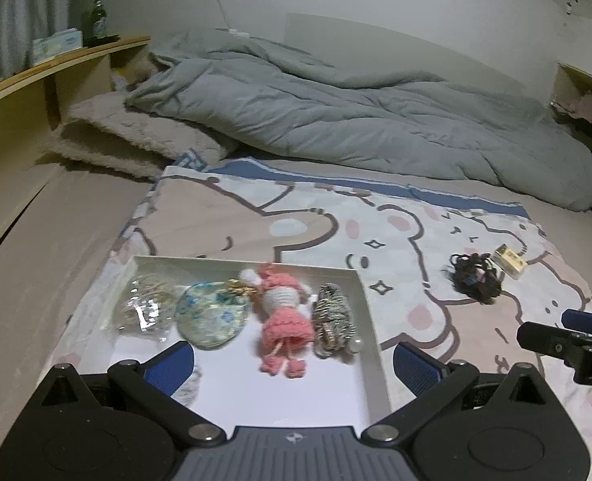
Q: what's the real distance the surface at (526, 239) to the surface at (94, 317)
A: 870 mm
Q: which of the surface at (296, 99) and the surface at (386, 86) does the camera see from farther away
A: The surface at (386, 86)
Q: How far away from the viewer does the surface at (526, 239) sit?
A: 588 mm
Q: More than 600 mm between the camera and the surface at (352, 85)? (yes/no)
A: Yes
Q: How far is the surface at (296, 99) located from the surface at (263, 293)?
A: 606 mm
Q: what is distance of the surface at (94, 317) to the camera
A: 309 mm
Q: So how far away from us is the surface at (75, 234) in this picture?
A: 459 mm
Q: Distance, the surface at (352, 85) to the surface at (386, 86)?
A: 144 mm
